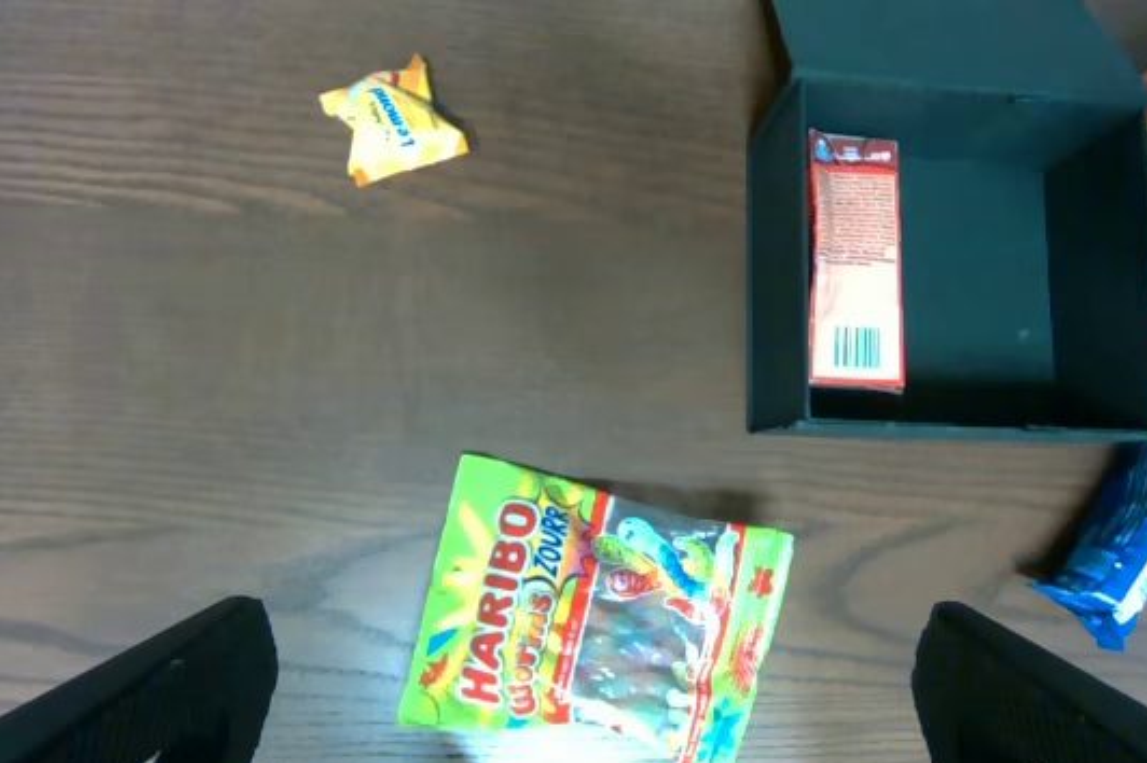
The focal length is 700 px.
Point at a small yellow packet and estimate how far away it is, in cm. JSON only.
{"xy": [404, 139], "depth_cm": 38.0}
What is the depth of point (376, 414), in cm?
39.7
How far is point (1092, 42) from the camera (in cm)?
39.4
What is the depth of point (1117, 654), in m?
0.42
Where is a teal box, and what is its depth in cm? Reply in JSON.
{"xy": [995, 82], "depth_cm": 37.1}
